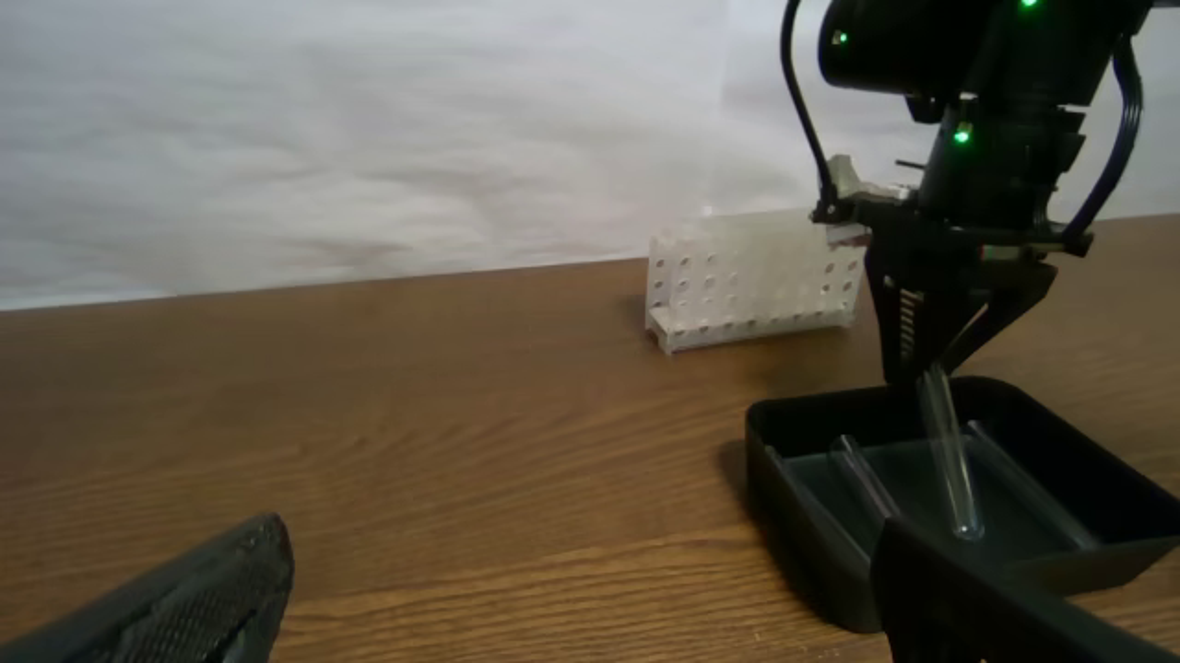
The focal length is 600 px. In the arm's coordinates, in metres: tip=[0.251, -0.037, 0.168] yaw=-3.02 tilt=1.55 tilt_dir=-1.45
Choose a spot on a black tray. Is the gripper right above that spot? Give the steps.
Black tray: pixel (1129, 512)
Where the gripper would land: below the picture
Offset right in the picture ≈ 0.271 m
Offset up in the picture ≈ 0.173 m
Picture right, in the arm's axes = (cos(yaw), sin(yaw)) = (cos(-3.02), sin(-3.02)) = (-0.993, -0.121)
Picture up, in the arm's axes = (-sin(yaw), cos(yaw)) = (0.121, -0.993)
Move = offset right × picture right + offset up × picture up = 0.271 × (-0.993, -0.121) + 0.173 × (0.121, -0.993) = (-0.248, -0.205) m
Goal = tip + move = (0.251, -0.037) + (-0.248, -0.205) = (0.003, -0.242) m
Distance to move = √((-0.248)² + (-0.205)²) = 0.322 m
Lined up (within 0.02 m)? 0.322 ≥ 0.02, so no
